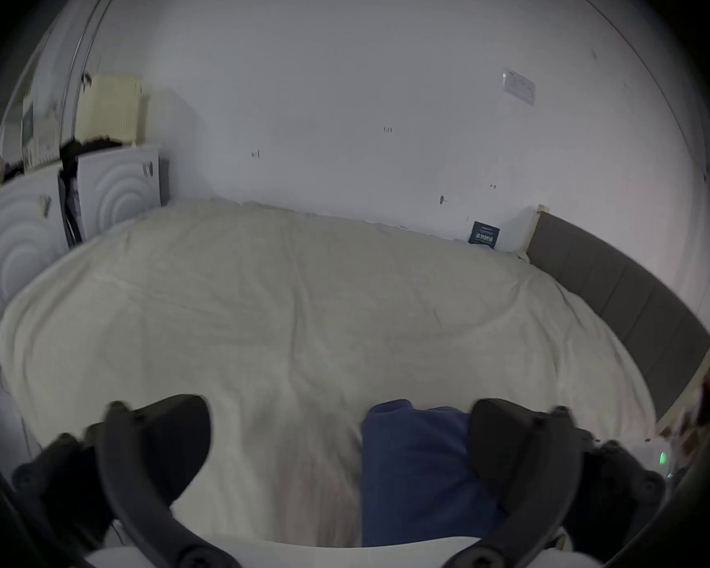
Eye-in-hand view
Need depth of the spot at pixel [504, 374] from the camera.
~0.348 m
Need depth of the spot at pixel [301, 399] from the camera.
~0.256 m
Need depth of the spot at pixel [268, 364] from the camera.
~0.288 m
Need depth of the spot at pixel [383, 465] from the camera.
~0.173 m
Need depth of the spot at pixel [516, 208] from the camera.
~1.077 m
Need depth of the spot at pixel [522, 213] from the camera.
~1.088 m
Can you tell how far the spot at pixel [263, 448] is from the camera?
~0.192 m
